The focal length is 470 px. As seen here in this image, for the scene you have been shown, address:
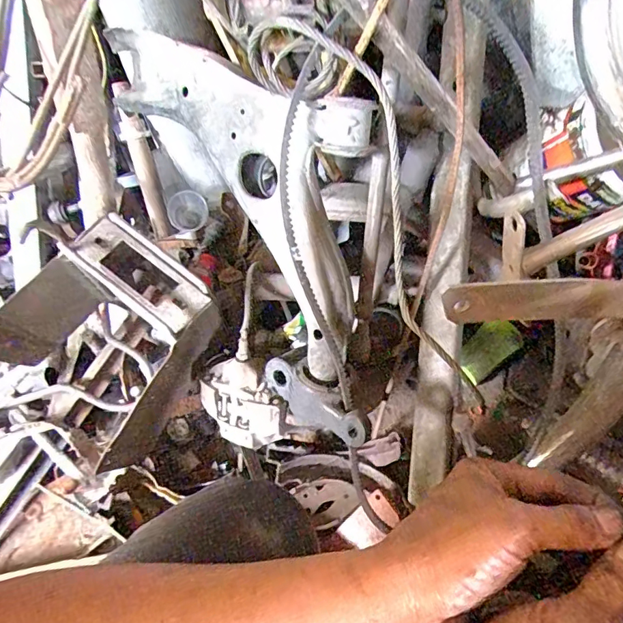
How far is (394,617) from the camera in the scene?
0.23 m

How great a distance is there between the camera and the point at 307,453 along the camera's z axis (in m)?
0.74

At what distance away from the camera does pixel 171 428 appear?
2.629 feet

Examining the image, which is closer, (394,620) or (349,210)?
(394,620)

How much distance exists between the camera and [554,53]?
0.74m

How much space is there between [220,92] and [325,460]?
535 millimetres

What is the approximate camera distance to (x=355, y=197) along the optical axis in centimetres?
70.4

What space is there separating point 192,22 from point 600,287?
31.31 inches

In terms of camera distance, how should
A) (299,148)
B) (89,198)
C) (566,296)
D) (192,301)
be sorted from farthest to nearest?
(89,198)
(192,301)
(299,148)
(566,296)

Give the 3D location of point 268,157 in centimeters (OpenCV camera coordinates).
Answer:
(-4.8, -17.4, 52.9)

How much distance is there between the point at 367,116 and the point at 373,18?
8.0 cm

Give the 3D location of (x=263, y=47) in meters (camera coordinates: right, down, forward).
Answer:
(-0.047, -0.266, 0.470)

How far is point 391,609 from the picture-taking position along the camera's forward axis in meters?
0.23

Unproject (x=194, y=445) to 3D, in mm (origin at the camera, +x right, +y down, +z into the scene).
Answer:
(-199, 230, 822)

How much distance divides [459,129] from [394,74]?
0.290ft

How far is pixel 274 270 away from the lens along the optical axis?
722mm

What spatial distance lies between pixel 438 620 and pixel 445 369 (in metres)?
0.41

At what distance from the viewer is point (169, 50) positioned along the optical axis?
0.56m

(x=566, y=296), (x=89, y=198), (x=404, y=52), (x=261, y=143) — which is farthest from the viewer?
(x=89, y=198)

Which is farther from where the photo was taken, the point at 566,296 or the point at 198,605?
the point at 566,296

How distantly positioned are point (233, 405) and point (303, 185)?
1.042ft

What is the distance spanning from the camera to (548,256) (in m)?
0.43
